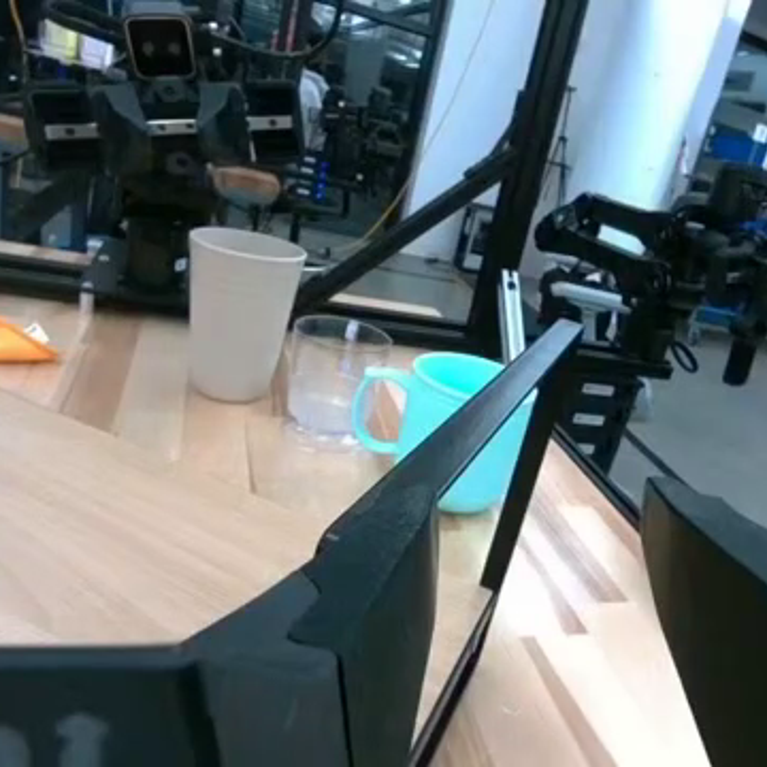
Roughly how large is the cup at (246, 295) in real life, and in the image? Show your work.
Real size: about 14.2 cm
Opposite edges: (245, 401), (248, 231)
Apparent size = sqrt((248 - 245)^2 + (401 - 231)^2) = 170 px
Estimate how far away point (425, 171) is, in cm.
409.9
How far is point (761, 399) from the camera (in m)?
3.925
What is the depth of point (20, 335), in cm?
52.5
